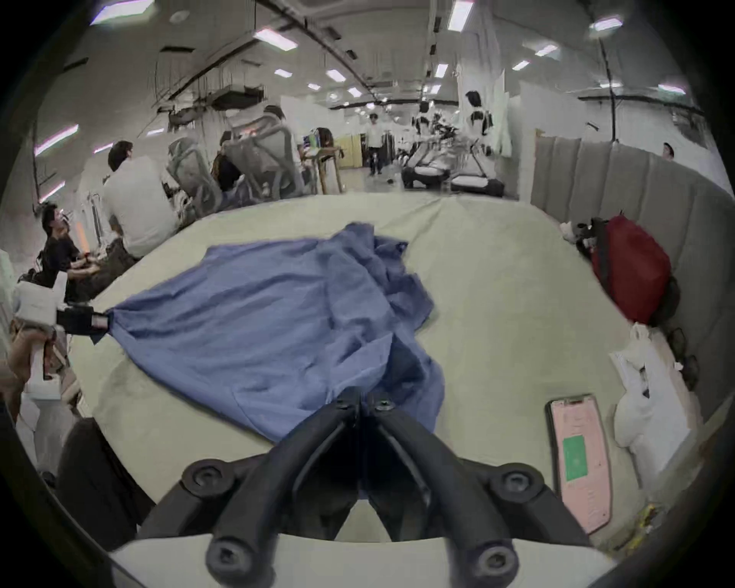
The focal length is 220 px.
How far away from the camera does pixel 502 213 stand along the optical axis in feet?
2.116

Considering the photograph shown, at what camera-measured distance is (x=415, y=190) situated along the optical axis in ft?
10.525

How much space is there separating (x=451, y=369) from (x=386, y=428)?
0.569ft

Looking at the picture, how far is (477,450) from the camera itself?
0.477 ft

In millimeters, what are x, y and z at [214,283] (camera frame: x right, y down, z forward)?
(-327, -22, 392)

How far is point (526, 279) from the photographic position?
336 mm

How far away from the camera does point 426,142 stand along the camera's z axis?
2.892m

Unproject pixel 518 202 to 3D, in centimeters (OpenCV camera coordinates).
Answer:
(69.6, -42.2, 78.9)

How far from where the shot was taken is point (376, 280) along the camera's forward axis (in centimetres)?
32.8

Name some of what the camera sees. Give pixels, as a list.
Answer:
- red backpack (629, 270)
- white crumpled plastic bag (652, 401)
- pink-cased phone (579, 462)

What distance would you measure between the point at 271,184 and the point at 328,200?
74.0 cm

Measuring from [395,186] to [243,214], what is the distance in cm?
324.8

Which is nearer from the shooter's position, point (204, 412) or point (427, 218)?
point (204, 412)

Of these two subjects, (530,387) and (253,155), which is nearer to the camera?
(530,387)

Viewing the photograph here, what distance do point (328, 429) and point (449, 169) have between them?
4.202 meters

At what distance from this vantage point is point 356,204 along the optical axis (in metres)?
0.790

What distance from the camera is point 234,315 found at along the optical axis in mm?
307

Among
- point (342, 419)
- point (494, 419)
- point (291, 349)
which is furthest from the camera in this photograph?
point (291, 349)
